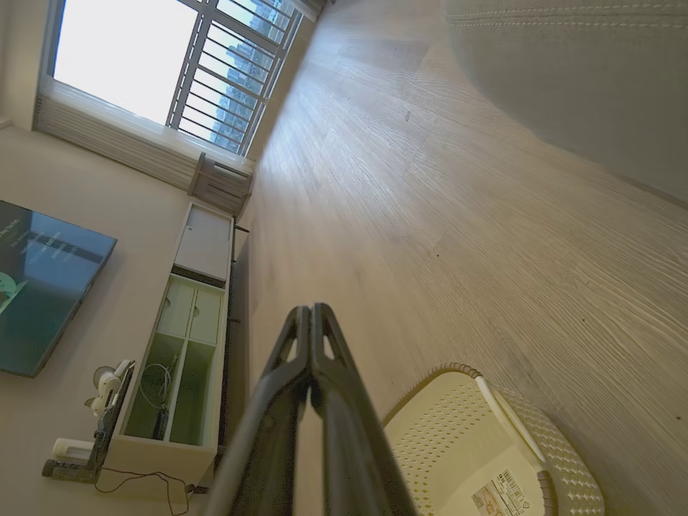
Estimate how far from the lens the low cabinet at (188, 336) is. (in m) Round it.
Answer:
Roughly 1.6 metres from the viewpoint.
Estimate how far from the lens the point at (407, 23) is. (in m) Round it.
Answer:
Roughly 1.3 metres from the viewpoint.
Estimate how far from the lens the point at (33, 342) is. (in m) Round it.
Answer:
Roughly 1.5 metres from the viewpoint.
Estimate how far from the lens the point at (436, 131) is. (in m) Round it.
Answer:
Roughly 1.0 metres from the viewpoint.
